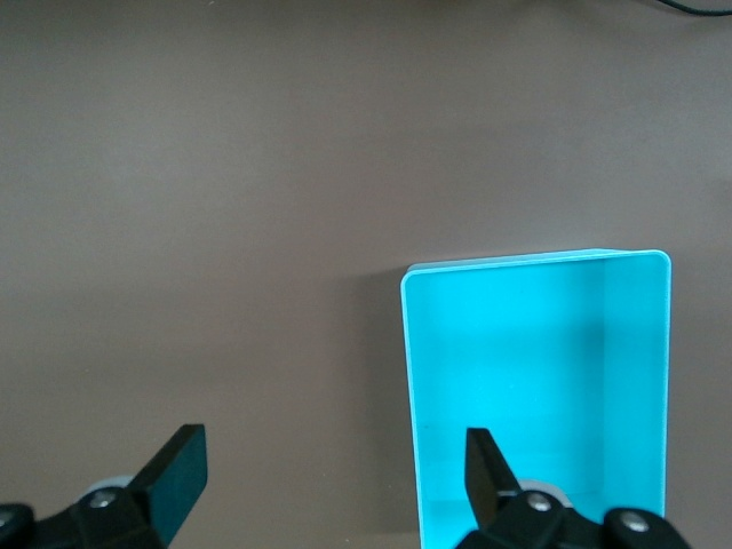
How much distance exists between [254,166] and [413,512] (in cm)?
45.9

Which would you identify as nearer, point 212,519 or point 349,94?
point 349,94

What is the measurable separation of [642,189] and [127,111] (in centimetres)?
56.4

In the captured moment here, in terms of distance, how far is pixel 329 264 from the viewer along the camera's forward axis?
1.638 ft

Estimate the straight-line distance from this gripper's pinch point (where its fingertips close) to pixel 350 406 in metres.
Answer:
0.38

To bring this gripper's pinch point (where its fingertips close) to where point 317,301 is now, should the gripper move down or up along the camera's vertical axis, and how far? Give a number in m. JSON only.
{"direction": "up", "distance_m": 0.031}

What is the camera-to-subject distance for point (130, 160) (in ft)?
1.60

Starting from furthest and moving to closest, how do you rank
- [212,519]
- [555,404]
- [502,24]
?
[212,519]
[555,404]
[502,24]

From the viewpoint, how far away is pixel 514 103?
1.517 feet

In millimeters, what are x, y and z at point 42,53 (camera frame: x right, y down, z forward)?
(-350, -240, 471)

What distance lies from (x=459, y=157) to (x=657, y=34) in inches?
9.09

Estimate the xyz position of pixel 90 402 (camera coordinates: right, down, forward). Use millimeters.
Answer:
(-342, 155, 539)

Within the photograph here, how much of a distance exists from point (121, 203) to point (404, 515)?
50.3cm

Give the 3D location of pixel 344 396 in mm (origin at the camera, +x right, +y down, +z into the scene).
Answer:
(-29, 143, 526)

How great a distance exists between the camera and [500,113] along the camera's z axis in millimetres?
465

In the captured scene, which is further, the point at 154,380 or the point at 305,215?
the point at 154,380

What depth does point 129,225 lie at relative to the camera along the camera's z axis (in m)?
0.50

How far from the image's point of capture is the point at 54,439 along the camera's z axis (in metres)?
0.55

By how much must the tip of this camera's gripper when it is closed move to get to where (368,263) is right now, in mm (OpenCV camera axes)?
(11, -74, 334)

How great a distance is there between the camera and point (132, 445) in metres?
0.55

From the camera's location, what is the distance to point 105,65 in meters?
0.47

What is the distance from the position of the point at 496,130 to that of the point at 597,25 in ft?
0.47

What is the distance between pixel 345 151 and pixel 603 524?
43.1 cm

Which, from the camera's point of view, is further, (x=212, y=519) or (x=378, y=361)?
(x=212, y=519)

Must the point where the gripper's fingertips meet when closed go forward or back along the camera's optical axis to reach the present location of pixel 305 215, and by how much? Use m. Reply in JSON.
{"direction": "forward", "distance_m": 0.327}

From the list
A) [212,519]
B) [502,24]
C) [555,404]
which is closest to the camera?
[502,24]

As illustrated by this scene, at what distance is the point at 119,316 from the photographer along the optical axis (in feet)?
1.70
